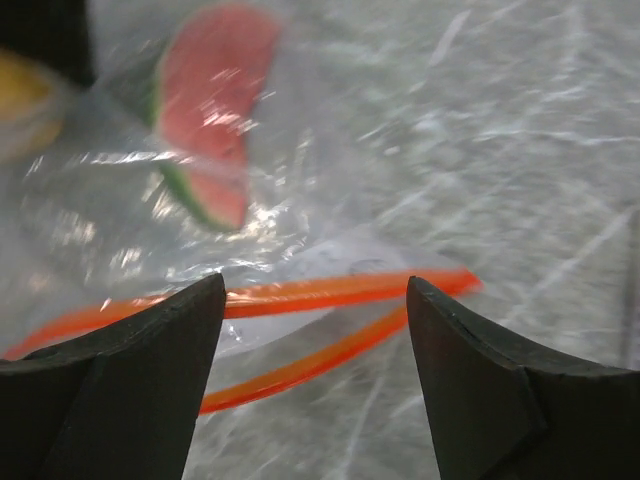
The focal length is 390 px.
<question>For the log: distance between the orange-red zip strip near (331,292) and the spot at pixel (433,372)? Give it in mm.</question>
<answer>approx. 133mm</answer>
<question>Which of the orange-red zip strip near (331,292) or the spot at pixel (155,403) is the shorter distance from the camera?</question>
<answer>the spot at pixel (155,403)</answer>
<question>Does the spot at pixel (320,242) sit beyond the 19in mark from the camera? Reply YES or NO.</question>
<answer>NO</answer>
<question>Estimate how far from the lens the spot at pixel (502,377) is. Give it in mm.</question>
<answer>approx. 69mm</answer>
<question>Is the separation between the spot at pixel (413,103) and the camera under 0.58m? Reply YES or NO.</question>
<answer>YES</answer>
